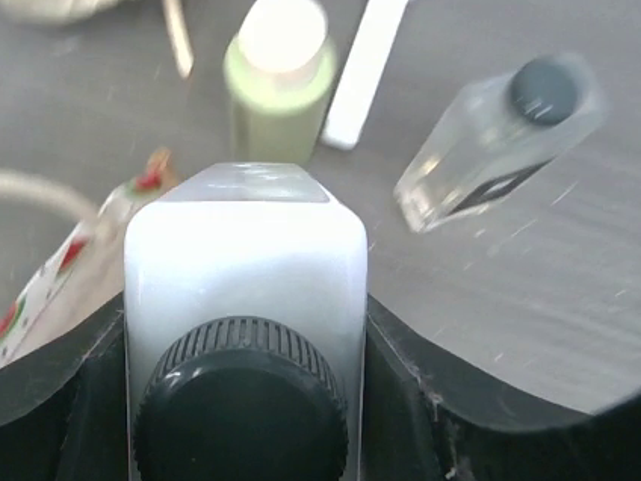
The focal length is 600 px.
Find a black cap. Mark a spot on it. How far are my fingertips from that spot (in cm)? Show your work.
Where the fingertips would meet: at (246, 300), depth: about 14.9 cm
Black cap: at (247, 389), depth: about 9.4 cm
Ahead = object depth - fingertip depth = 9.4 - 14.9 = -5.5 cm
Right of the fingertips: about 0.1 cm
Down from the fingertips: about 0.7 cm
Distance = sqrt(ahead^2 + right^2 + down^2) = sqrt((-5.5)^2 + 0.1^2 + 0.7^2) = 5.5 cm
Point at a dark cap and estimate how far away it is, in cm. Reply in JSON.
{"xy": [545, 91], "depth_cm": 30.3}
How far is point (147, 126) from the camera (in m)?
0.491
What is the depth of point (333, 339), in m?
0.114
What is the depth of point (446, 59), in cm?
50.9
